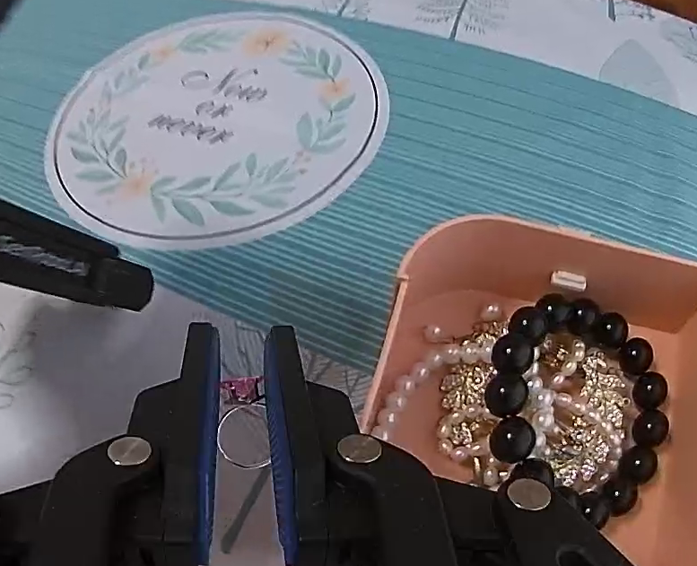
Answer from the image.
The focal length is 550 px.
Operator: I need to know if the surface at (x=58, y=448) is closer than 28 centimetres to the camera. Write 1 for yes and 0 for no.
Robot: 1
Operator: I need to know which is nearer the camera, the surface at (x=127, y=234) or the surface at (x=265, y=81).
Robot: The surface at (x=127, y=234)
Operator: Let me know the depth of the surface at (x=347, y=339). No need to be exact.
Robot: Approximately 22 centimetres
Operator: What's the spatial distance between the surface at (x=58, y=448) and the surface at (x=347, y=339)? No need to be exact.
Robot: Approximately 13 centimetres
Operator: Report the depth difference of the surface at (x=222, y=210) with respect to the surface at (x=512, y=406). No need to be exact.
Robot: Approximately 9 centimetres
